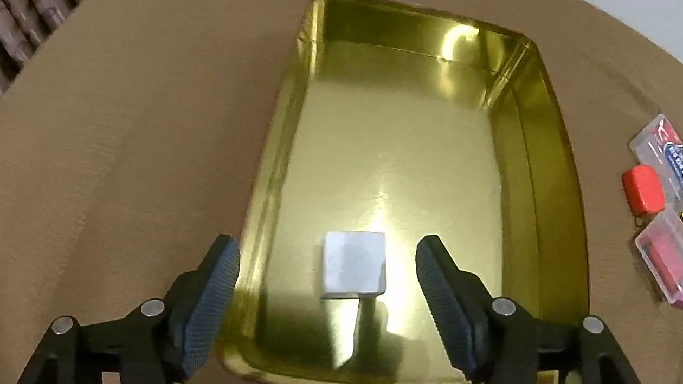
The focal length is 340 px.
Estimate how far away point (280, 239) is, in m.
0.172
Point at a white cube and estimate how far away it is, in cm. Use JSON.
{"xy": [354, 256], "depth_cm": 13.9}
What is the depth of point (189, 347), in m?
0.065
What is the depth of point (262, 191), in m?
0.148
